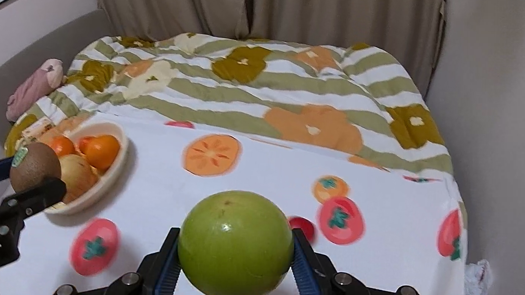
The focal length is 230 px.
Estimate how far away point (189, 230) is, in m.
0.097
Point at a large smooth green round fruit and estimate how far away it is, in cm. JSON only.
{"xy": [236, 246], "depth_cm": 8.7}
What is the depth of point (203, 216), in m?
0.097
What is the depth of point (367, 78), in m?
0.758
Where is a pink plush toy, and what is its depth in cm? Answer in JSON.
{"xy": [47, 79], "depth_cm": 78.3}
